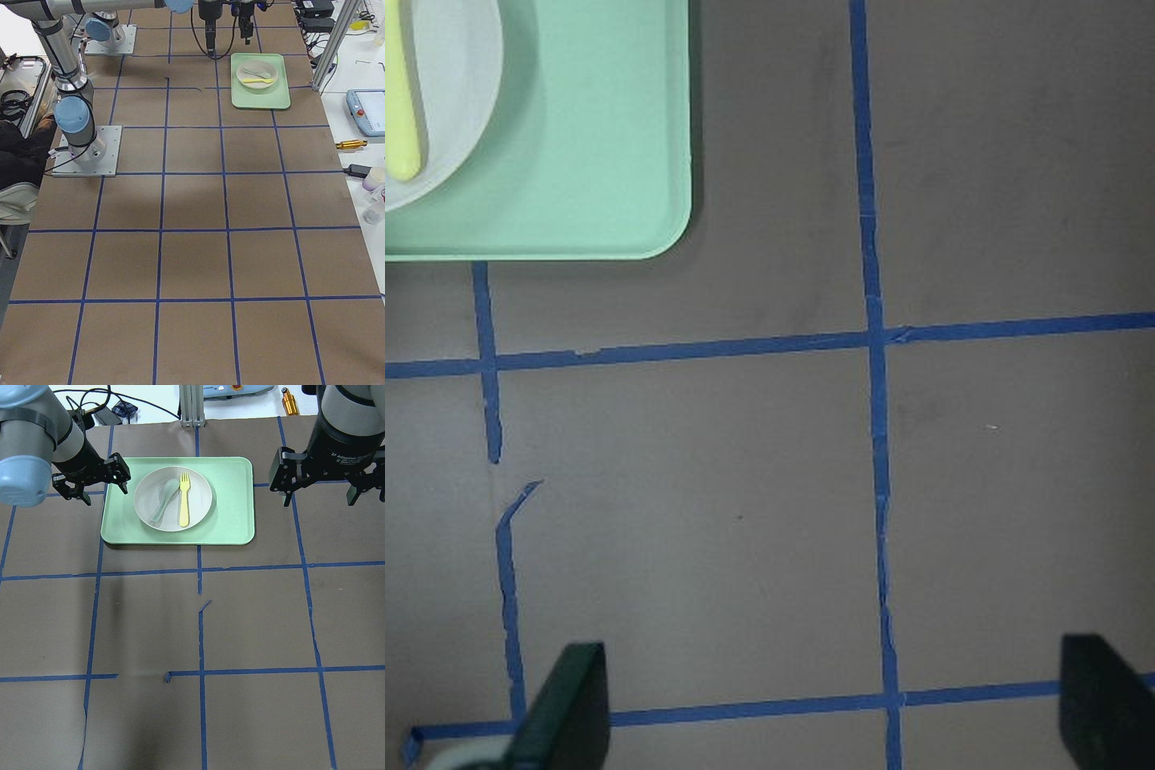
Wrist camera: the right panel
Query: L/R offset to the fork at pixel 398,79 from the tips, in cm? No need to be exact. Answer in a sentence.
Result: The lateral offset of the fork at pixel 398,79 from the gripper fingertips is 24 cm to the left.
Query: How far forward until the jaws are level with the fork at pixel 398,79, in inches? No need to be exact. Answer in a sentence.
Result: Ignoring sideways offset, the fork at pixel 398,79 is ahead of the fingertips along the gripper's pointing direction by 12 in.
